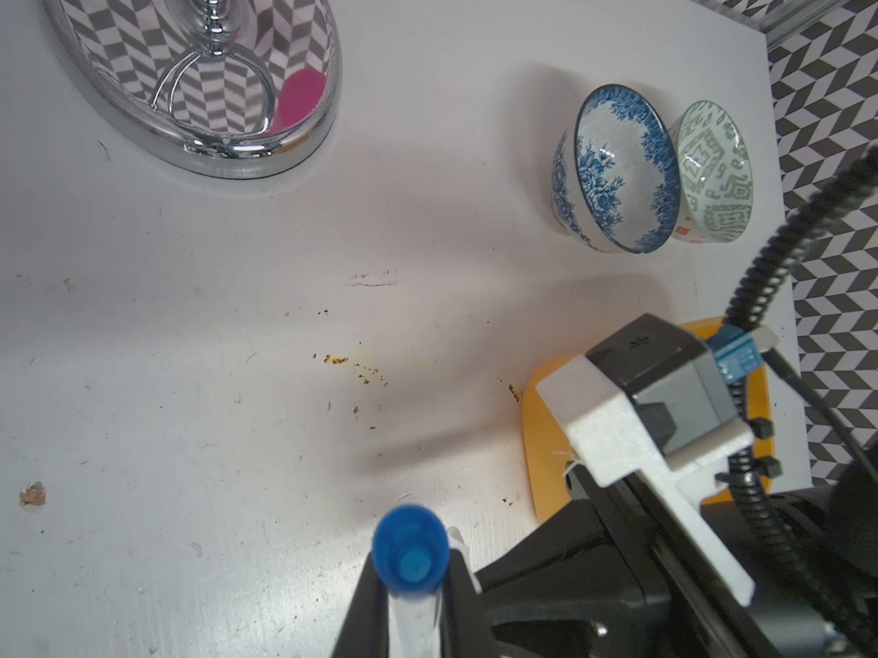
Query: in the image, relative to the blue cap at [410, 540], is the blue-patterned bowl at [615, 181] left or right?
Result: Right.
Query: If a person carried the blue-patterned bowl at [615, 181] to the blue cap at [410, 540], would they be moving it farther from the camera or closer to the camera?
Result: Closer.
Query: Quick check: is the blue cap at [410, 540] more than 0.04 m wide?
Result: Nope.
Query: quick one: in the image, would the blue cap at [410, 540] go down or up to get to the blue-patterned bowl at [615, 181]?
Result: Up.
